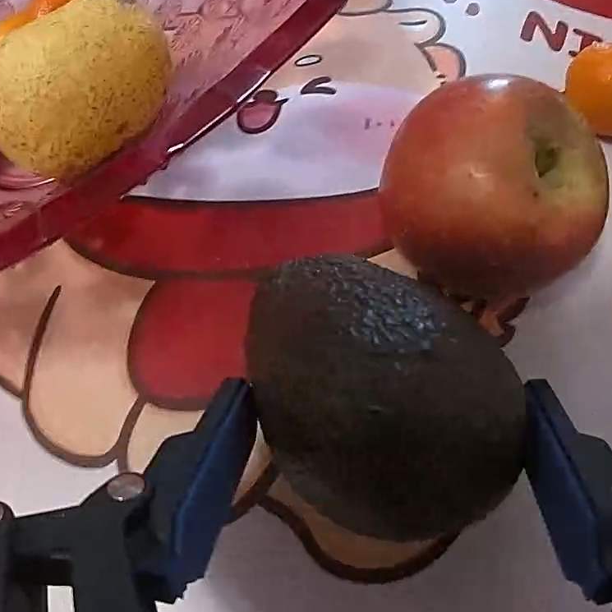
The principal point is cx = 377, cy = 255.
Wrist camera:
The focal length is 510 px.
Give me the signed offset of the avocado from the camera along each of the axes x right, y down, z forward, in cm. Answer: (0.1, 2.5, 9.1)
